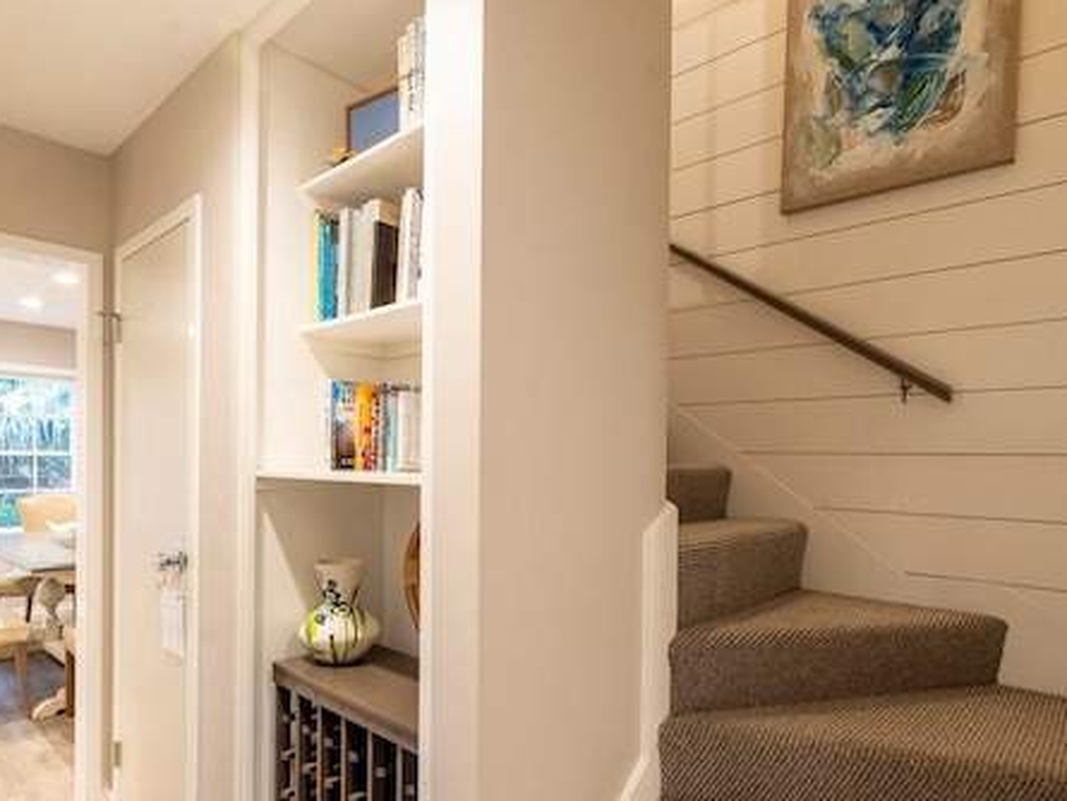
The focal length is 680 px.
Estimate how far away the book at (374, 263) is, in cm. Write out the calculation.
Opposite edges: (374, 198), (371, 309)
Real size ≈ 27.9 cm
Size in pixels = √((374 - 371)² + (309 - 198)²) = 111 px
Distance from the camera = focal length · real size / size in pixels = 680 · 27.9 / 111 = 170.9 cm
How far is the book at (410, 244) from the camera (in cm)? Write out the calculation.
Opposite edges: (412, 187), (408, 299)
Real size ≈ 26.0 cm
Size in pixels = √((412 - 408)² + (299 - 187)²) = 112 px
Distance from the camera = focal length · real size / size in pixels = 680 · 26.0 / 112 = 157.9 cm
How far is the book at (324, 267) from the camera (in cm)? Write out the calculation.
Opposite edges: (326, 212), (325, 321)
Real size ≈ 29.2 cm
Size in pixels = √((326 - 325)² + (321 - 212)²) = 109 px
Distance from the camera = focal length · real size / size in pixels = 680 · 29.2 / 109 = 182.2 cm
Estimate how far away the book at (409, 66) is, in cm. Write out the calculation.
Opposite edges: (410, 21), (410, 128)
Real size ≈ 24.1 cm
Size in pixels = 128 - 21 = 107 px
Distance from the camera = focal length · real size / size in pixels = 680 · 24.1 / 107 = 153.2 cm
